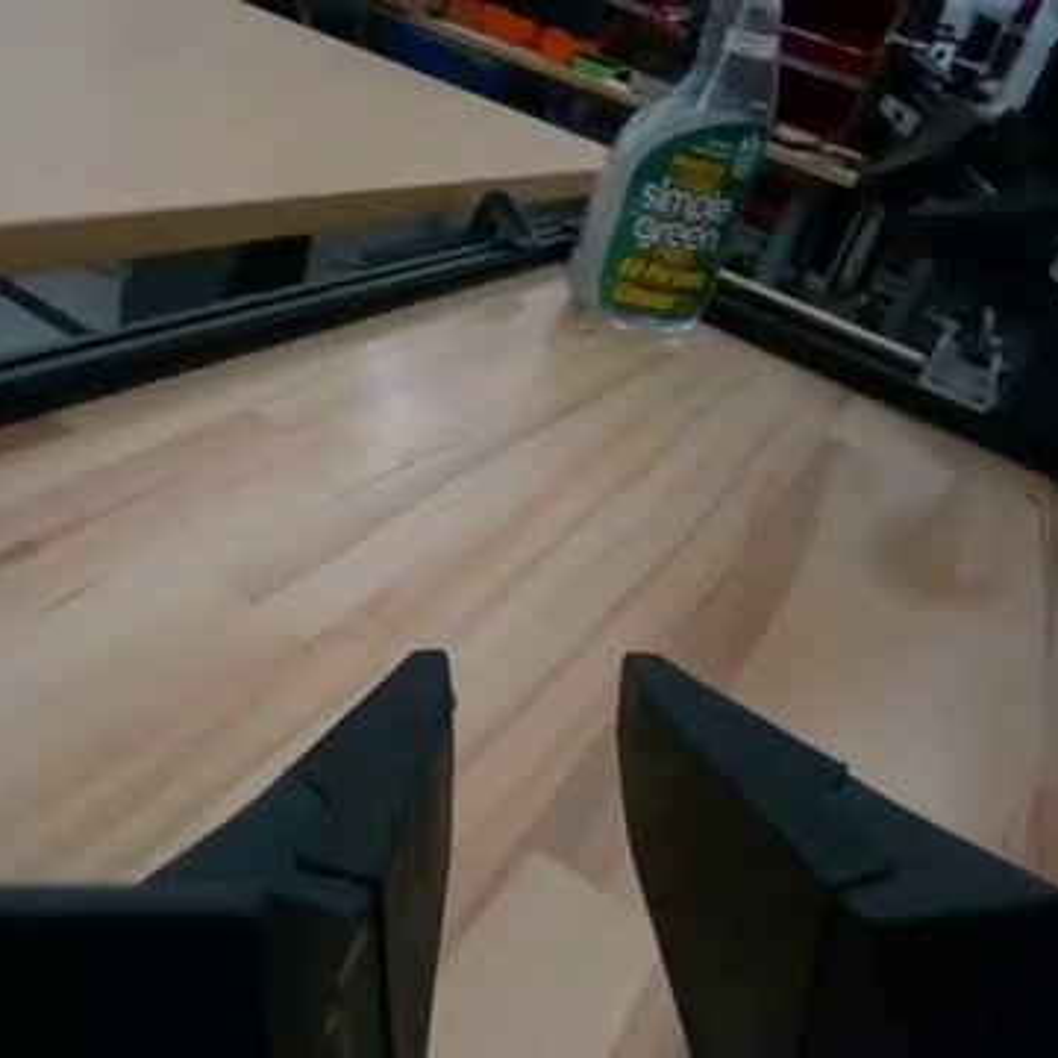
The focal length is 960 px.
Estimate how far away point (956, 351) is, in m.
0.740
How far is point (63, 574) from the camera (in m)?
0.310
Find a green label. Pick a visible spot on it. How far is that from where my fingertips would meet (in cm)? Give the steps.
Where the fingertips would meet: pixel (557, 705), depth ≈ 11.0 cm
Green label: pixel (692, 177), depth ≈ 62.4 cm
Ahead = object depth − fingertip depth = 62.4 − 11.0 = 51.4 cm
Right of the fingertips ≈ 13.6 cm
Down from the fingertips ≈ -25.7 cm
Distance = √(ahead² + right² + down²) = √(51.4² + 13.6² + (-25.7)²) = 59.1 cm
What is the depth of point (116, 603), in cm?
30.6
